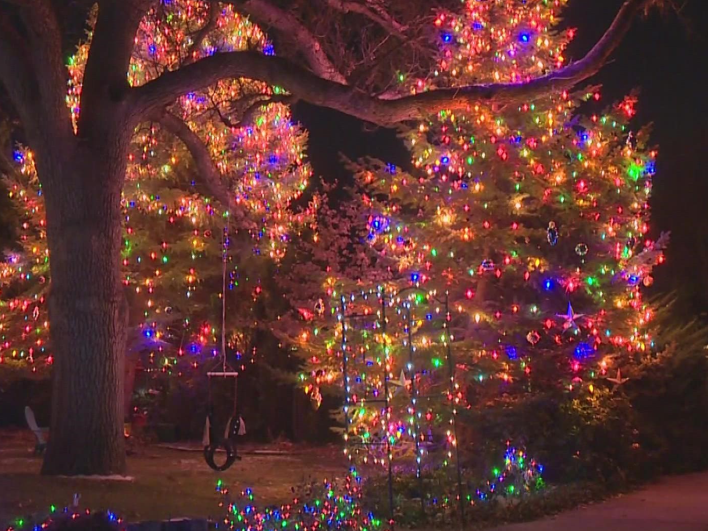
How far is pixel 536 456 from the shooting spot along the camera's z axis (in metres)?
11.1

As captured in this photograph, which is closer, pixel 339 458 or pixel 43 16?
pixel 43 16

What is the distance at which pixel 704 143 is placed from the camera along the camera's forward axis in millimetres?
30654

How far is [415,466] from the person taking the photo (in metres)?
11.9

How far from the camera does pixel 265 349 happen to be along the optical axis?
65.9 feet

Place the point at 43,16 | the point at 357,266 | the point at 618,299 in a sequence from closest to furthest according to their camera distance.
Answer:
1. the point at 43,16
2. the point at 618,299
3. the point at 357,266

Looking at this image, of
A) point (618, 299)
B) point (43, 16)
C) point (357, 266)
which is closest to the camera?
point (43, 16)

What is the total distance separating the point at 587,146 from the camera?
12.8 m

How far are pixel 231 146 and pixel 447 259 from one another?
6.29 metres

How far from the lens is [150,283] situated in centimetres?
1690

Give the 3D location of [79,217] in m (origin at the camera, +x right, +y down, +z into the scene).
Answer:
(-3.56, -0.63, 11.35)

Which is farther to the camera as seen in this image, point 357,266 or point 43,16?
point 357,266

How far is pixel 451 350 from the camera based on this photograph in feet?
40.5

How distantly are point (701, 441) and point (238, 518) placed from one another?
8731 mm

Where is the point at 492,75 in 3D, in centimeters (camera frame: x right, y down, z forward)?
(212, -292, 1321)

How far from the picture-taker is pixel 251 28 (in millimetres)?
15375

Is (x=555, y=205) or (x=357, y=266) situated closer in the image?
(x=555, y=205)

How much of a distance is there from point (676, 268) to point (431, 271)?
2290cm

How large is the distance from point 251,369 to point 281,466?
637cm

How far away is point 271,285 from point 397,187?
6.77 metres

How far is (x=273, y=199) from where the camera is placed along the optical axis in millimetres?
17583

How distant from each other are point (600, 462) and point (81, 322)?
23.0 ft

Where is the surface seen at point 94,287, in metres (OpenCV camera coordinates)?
(-3.35, 0.28, 11.29)
